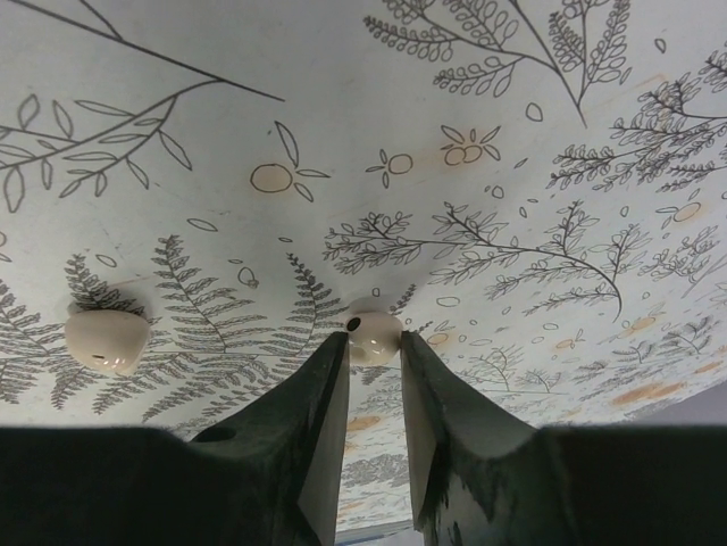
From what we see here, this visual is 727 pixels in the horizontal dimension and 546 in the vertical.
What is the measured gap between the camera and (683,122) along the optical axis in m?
0.119

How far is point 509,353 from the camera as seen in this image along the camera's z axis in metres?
0.218

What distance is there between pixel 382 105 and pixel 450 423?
0.192ft

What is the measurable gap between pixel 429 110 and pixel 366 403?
0.510ft

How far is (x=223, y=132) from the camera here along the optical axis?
0.089 meters

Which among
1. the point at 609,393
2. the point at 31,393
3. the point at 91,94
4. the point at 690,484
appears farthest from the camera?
the point at 609,393

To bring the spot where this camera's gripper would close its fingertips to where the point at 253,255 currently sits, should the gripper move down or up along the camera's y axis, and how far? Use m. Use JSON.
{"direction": "up", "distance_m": 0.024}

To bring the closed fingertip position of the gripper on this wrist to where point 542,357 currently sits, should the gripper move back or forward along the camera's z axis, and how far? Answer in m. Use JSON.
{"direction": "forward", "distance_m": 0.086}

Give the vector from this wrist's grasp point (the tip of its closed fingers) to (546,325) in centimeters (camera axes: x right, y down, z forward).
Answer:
(7.3, 0.2, 5.3)

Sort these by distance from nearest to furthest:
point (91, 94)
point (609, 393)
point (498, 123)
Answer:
point (91, 94) → point (498, 123) → point (609, 393)

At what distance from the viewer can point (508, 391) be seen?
0.266 metres

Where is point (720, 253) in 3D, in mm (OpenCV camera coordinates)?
(141, -8, 188)

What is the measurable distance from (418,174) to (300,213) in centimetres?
2.8

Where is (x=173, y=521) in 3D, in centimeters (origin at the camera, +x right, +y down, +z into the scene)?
(-1.3, 1.7, 3.4)

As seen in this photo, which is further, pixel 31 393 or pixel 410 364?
pixel 31 393

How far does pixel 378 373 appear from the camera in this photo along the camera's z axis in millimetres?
199

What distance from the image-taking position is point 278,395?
0.092m

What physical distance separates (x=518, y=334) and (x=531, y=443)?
0.584 ft

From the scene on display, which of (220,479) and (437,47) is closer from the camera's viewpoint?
(220,479)

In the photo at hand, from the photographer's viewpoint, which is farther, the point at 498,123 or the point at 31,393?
the point at 31,393

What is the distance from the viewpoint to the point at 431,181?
0.372 feet

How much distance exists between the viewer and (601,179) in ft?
0.425

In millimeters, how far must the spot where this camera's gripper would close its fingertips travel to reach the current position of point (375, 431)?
132

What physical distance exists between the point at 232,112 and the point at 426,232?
0.061 metres

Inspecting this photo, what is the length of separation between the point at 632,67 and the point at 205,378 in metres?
0.148

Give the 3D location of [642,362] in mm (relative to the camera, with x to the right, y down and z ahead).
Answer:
(167, 53, 288)

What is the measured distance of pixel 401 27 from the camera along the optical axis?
8.1 centimetres
